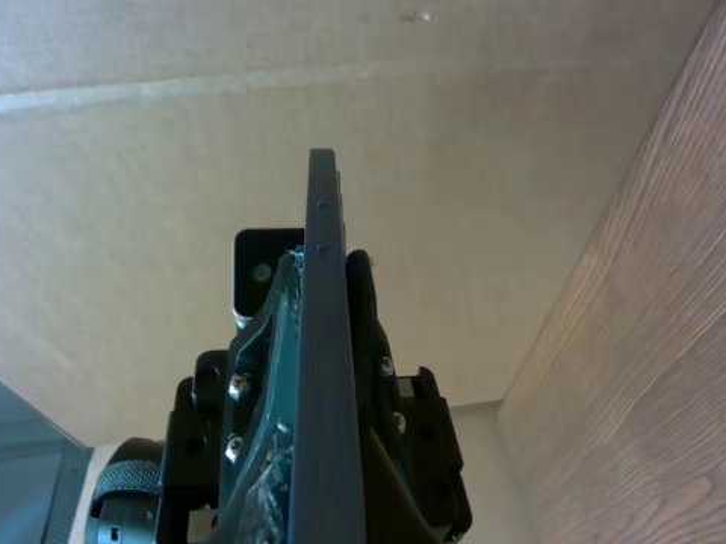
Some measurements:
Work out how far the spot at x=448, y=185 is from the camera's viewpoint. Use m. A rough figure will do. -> Around 0.48 m.
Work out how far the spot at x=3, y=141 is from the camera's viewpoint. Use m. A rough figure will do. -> Around 0.38 m.
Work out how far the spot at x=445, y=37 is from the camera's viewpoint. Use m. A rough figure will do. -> Around 0.37 m.
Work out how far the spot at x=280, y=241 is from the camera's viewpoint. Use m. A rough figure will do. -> Around 0.22 m.
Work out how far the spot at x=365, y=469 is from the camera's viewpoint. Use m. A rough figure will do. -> Around 0.07 m.
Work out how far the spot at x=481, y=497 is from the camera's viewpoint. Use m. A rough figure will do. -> Around 0.92 m.
